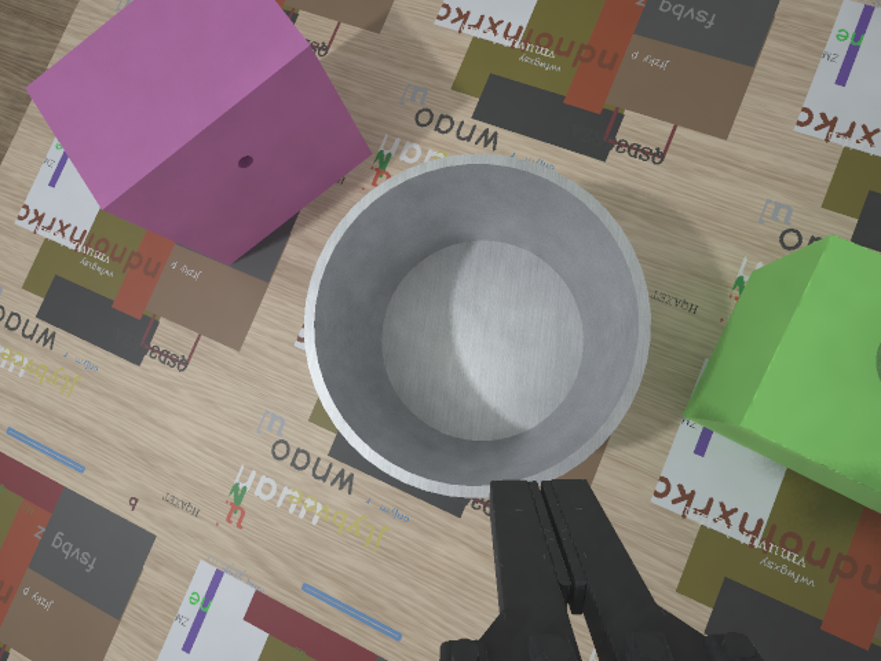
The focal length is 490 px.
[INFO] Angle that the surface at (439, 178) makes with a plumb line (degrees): 1°
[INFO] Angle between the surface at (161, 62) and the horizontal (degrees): 0°
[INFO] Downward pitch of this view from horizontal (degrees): 80°
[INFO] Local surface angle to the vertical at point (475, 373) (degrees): 90°
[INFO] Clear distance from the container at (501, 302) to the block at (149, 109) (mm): 61 mm
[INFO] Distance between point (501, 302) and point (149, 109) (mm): 186 mm
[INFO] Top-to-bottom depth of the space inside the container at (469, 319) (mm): 78 mm
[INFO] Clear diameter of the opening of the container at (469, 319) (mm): 127 mm
